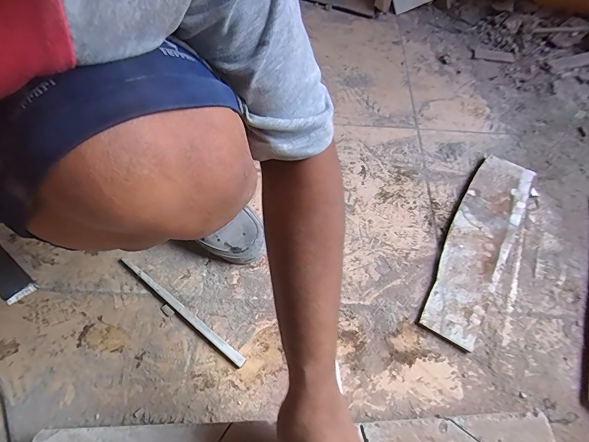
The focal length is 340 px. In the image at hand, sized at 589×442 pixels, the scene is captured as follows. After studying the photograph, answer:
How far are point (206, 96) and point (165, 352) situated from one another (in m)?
0.440

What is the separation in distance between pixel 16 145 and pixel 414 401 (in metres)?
0.530

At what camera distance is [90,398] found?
474mm

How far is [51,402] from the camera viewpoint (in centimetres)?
46.9

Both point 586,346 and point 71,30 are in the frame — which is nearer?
point 71,30

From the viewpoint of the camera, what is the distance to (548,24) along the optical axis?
904mm

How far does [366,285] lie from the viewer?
570mm

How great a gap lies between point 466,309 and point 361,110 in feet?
1.534

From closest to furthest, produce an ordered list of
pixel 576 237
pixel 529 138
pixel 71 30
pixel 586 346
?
pixel 71 30 < pixel 586 346 < pixel 576 237 < pixel 529 138

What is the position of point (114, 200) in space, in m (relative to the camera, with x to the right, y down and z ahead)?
(-0.084, -0.010, 0.161)

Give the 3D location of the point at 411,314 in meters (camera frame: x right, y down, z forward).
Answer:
(0.186, 0.149, 0.546)

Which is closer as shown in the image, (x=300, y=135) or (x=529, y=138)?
(x=300, y=135)

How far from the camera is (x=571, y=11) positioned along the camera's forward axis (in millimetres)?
964

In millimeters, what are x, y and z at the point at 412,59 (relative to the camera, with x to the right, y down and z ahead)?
(300, -410, 871)

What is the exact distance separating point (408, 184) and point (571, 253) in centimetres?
29.8

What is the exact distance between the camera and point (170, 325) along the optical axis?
52.8cm

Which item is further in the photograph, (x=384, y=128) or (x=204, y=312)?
(x=384, y=128)

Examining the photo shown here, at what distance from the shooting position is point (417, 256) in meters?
0.597

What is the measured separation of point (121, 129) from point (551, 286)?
0.674 metres

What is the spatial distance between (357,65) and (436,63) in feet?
0.641

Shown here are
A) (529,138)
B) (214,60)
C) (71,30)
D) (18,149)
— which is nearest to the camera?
(71,30)

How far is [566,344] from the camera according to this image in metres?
0.526

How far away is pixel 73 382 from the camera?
0.483 m
